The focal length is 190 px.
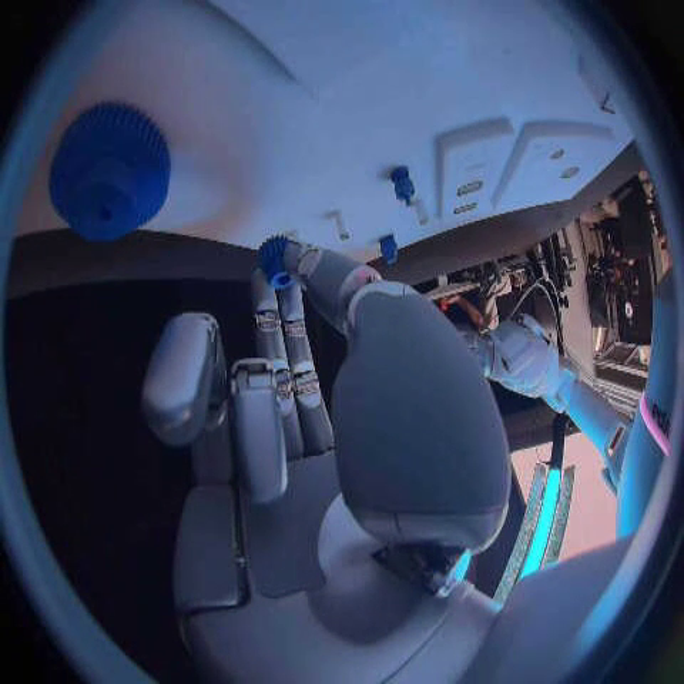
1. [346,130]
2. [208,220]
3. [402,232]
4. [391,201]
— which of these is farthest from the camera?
[402,232]

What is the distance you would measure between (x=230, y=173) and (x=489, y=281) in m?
1.564

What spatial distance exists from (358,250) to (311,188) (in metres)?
0.131

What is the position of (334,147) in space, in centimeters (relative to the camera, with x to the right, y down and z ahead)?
(-0.1, -8.5, 8.4)

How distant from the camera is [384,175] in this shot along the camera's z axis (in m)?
0.114

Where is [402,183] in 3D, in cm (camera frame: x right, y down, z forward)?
(4.5, -8.7, 11.0)

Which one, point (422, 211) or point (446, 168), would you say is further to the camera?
point (422, 211)

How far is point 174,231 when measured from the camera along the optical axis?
96mm

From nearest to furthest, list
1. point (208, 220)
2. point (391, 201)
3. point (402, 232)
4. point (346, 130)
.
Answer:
point (346, 130) < point (208, 220) < point (391, 201) < point (402, 232)

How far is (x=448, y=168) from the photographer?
0.328 ft

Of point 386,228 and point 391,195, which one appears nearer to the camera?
point 391,195

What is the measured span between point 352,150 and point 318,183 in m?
0.030

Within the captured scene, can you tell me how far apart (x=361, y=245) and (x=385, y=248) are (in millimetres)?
30

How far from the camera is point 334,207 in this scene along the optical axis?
13.9 cm

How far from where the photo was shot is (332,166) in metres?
0.097

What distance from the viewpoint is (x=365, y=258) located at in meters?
0.269

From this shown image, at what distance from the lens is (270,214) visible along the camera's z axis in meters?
0.125

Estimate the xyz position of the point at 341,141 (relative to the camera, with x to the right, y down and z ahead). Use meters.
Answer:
(0.002, -0.086, 0.082)

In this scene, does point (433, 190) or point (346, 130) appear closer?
point (346, 130)

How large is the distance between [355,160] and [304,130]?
3.8cm

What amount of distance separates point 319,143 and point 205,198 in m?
0.071

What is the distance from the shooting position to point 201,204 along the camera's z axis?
8.8 cm

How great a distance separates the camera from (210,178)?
0.075m
